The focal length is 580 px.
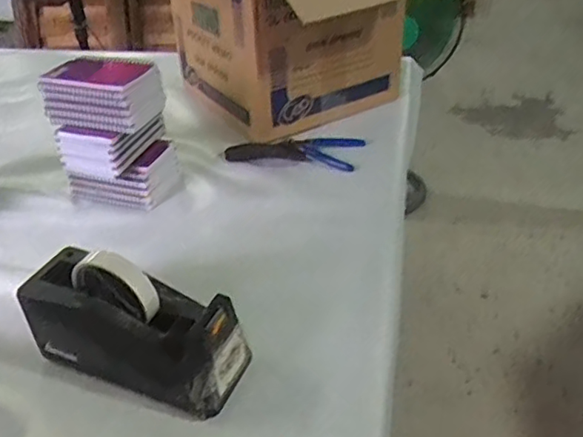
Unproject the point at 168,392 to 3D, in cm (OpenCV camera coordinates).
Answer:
(-10.8, 15.2, 50.5)

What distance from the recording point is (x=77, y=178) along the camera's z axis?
0.770 m

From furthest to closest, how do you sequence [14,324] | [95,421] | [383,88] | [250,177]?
[383,88] > [250,177] > [14,324] > [95,421]

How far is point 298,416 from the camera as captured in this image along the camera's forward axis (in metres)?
0.500

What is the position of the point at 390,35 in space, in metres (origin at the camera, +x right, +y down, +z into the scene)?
(0.151, -0.281, 0.906)

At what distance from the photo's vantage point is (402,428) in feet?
4.426

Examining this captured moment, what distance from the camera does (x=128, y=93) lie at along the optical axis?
2.235 ft

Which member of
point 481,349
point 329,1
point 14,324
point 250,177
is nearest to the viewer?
point 14,324

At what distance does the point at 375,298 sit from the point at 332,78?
1.317 ft

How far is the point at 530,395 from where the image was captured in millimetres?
1482

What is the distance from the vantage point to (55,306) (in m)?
0.508

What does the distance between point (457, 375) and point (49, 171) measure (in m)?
1.102

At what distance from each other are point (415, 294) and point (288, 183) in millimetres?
909

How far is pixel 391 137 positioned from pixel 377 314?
1.201ft

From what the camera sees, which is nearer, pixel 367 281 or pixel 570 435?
pixel 367 281

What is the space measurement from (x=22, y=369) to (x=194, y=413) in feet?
0.617

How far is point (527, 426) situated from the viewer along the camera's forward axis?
1.418 m

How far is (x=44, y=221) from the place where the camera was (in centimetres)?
75.6

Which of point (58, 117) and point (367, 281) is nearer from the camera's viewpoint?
point (367, 281)

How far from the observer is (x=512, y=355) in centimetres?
156.3

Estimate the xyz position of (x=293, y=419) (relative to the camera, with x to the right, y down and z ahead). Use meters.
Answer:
(0.002, 0.172, 0.499)

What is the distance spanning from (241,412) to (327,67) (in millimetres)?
548

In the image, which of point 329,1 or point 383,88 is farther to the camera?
point 329,1
